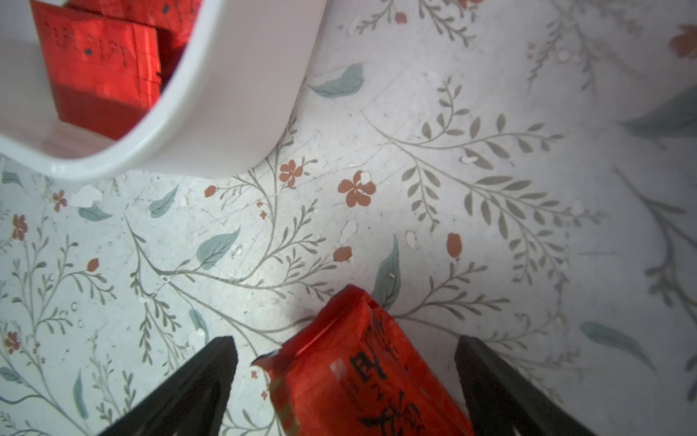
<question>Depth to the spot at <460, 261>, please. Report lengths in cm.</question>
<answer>The camera is 10.3 centimeters from the spot at <460, 261>.</answer>
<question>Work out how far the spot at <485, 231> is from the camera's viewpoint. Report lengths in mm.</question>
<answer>Roughly 101 millimeters from the viewpoint.</answer>
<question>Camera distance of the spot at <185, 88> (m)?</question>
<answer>0.063 meters.</answer>
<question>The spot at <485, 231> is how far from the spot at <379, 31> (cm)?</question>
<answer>My estimate is 9.9 centimeters.</answer>
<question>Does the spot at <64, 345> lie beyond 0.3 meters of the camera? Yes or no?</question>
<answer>no</answer>
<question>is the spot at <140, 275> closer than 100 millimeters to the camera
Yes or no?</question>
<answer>no</answer>
